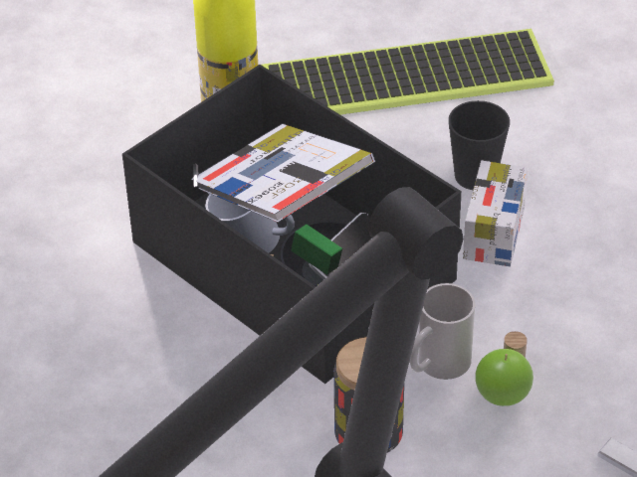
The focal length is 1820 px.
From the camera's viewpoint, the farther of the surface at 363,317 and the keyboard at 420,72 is the keyboard at 420,72.
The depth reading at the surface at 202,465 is 2.30 m.
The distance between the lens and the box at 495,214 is 2.50 m.
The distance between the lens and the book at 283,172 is 2.40 m.
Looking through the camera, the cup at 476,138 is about 2.66 m away.
